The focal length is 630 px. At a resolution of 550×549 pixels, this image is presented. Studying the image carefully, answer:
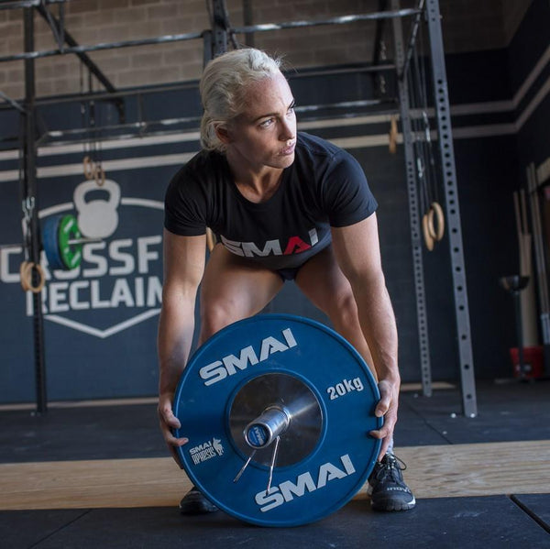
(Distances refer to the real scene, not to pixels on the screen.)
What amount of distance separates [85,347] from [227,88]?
17.2 ft

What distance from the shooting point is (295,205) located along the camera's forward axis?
1487 millimetres

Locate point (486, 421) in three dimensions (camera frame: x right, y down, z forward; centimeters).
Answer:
(96, 67, 289)

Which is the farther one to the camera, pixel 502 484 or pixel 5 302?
pixel 5 302

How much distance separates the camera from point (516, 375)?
5500mm

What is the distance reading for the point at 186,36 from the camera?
3498mm

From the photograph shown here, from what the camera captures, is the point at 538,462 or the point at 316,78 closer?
the point at 538,462

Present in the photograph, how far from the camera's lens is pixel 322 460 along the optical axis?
50.8 inches

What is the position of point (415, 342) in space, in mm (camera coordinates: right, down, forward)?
(1287, 621, 5785)

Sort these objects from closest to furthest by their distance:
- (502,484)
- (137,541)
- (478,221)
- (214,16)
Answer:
(137,541)
(502,484)
(214,16)
(478,221)

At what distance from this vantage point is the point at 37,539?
4.34 feet

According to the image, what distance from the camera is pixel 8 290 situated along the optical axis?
6281mm

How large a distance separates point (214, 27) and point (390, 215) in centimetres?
313

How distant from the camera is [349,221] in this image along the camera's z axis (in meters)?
1.42

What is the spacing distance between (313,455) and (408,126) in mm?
3634

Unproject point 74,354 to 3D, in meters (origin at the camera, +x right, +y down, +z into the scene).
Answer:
(-1.96, 0.78, 6.18)

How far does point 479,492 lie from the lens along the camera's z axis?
1530 mm

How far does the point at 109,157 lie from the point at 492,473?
539 centimetres

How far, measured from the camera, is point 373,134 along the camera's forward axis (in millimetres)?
5992

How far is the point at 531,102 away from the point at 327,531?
16.7 feet

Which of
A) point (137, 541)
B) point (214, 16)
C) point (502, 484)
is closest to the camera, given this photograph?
point (137, 541)

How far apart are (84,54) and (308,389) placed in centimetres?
539

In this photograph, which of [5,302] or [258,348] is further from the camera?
[5,302]
